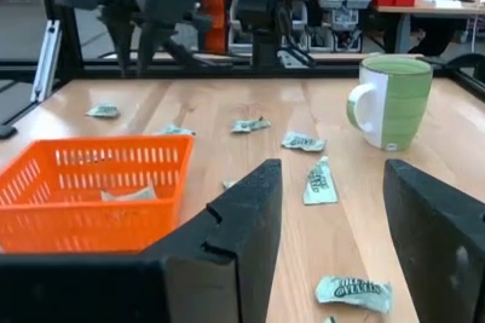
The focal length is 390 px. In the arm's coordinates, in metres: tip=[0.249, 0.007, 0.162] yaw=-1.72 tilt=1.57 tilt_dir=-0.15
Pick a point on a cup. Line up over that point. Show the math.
Cup: at (390, 97)
Going straight down, the gripper lands: below the picture
Error right in the picture ≈ 0.104 m
Error up in the picture ≈ 0.333 m
Picture right, in the arm's axes = (cos(yaw), sin(yaw)) = (cos(-1.72), sin(-1.72)) = (-0.149, -0.989)
Picture up, in the arm's axes = (-sin(yaw), cos(yaw)) = (0.989, -0.149)
Move = error right · picture right + error up · picture up = 0.104 · (-0.149, -0.989) + 0.333 · (0.989, -0.149) = (0.314, -0.152) m
Goal = tip + move = (0.249, 0.007) + (0.314, -0.152) = (0.563, -0.145) m
Distance to move = √(0.314² + (-0.152)²) = 0.349 m
Already lined up (within 0.02 m)? 0.349 ≥ 0.02, so no
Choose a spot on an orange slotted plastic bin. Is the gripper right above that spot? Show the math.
Orange slotted plastic bin: at (40, 208)
Going straight down, the gripper lands: below the picture
Error right in the picture ≈ -0.190 m
Error up in the picture ≈ 0.140 m
Picture right, in the arm's axes = (cos(yaw), sin(yaw)) = (cos(-1.72), sin(-1.72)) = (-0.149, -0.989)
Picture up, in the arm's axes = (-sin(yaw), cos(yaw)) = (0.989, -0.149)
Move = error right · picture right + error up · picture up = -0.190 · (-0.149, -0.989) + 0.140 · (0.989, -0.149) = (0.167, 0.167) m
Goal = tip + move = (0.249, 0.007) + (0.167, 0.167) = (0.416, 0.174) m
Distance to move = √(0.167² + 0.167²) = 0.236 m
Lined up (within 0.02 m)? 0.236 ≥ 0.02, so no
